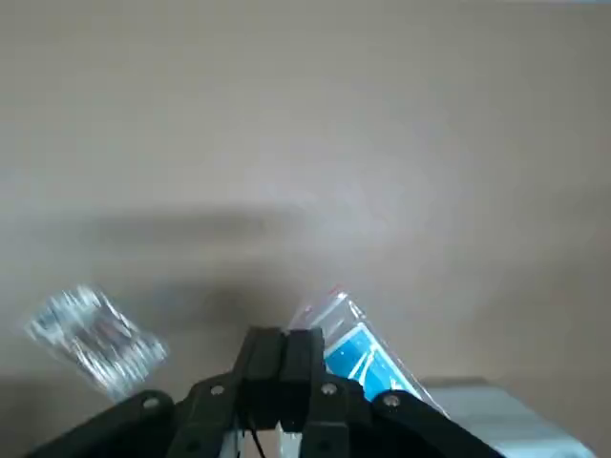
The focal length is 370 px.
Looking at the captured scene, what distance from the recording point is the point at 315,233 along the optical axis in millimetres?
366

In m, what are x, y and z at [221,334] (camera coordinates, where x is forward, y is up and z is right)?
(0.360, -0.099, -0.085)

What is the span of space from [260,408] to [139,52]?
35.1 cm

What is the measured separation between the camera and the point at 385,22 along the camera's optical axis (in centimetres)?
36.4

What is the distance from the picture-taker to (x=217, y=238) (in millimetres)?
357

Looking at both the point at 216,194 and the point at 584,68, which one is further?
the point at 584,68

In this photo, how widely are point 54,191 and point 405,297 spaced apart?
1.156 ft

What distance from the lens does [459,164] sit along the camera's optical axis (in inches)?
14.86

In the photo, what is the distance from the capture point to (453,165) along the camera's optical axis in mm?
377

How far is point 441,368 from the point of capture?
38.4 centimetres

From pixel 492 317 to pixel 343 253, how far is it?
6.86 inches

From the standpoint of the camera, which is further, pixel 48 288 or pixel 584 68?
pixel 584 68

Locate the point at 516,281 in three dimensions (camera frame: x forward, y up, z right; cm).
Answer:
(38.8, -5.2, 22.0)

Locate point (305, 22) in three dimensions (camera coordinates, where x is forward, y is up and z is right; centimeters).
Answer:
(35.7, 20.5, -0.2)

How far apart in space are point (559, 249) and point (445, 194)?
0.466 feet

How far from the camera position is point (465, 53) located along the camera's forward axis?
0.373m

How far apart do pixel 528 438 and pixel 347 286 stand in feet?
0.618

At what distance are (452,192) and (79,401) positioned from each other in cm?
41.9

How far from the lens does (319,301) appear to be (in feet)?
1.210

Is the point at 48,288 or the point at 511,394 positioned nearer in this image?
the point at 48,288

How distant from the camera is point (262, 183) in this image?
35.9 cm
